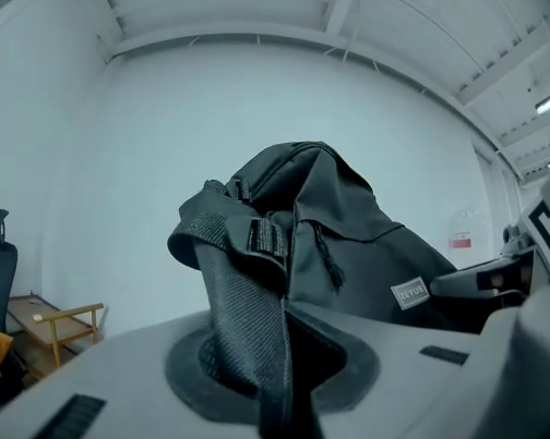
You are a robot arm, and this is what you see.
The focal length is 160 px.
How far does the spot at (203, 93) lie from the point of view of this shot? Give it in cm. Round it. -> Depth: 82 cm.
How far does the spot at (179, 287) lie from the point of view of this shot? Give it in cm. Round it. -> Depth: 63 cm.
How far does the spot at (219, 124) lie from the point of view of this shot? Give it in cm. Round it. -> Depth: 79 cm.
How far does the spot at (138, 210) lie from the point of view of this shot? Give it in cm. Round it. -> Depth: 65 cm.
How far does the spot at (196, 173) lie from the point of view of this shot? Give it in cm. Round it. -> Depth: 73 cm.
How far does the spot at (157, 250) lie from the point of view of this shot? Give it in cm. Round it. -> Depth: 64 cm.
